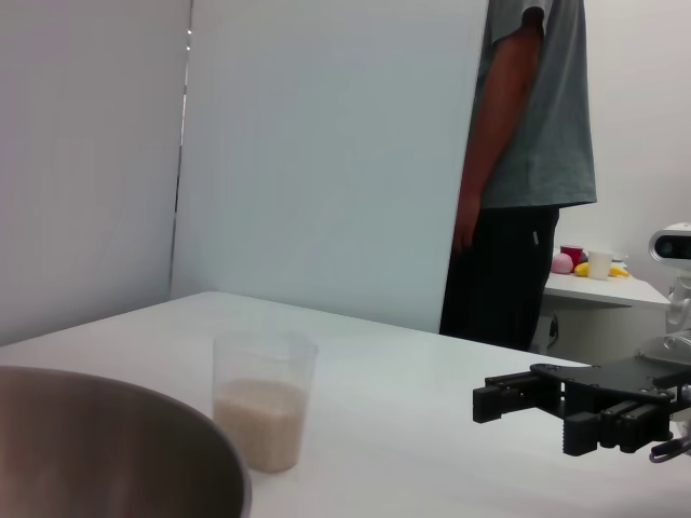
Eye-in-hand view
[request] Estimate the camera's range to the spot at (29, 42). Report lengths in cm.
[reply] The camera is 60.0cm from the spot at (29, 42).
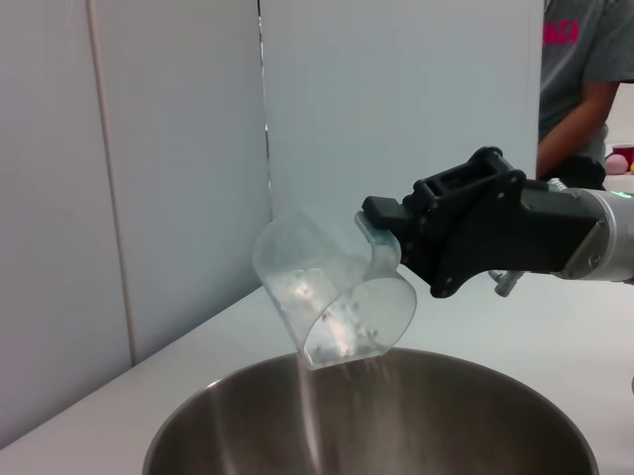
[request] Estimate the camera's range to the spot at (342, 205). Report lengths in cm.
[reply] The camera is 91.9cm from the spot at (342, 205).
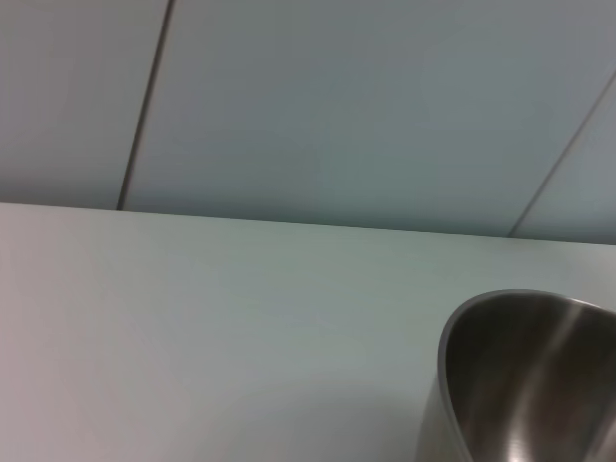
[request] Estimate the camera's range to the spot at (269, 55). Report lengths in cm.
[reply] The camera is 38.2cm from the spot at (269, 55).
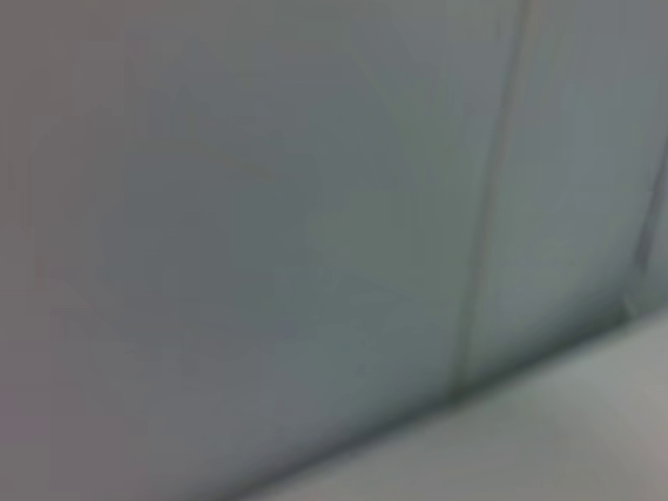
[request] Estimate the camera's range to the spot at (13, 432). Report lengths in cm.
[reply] The camera is 31.1cm from the spot at (13, 432).
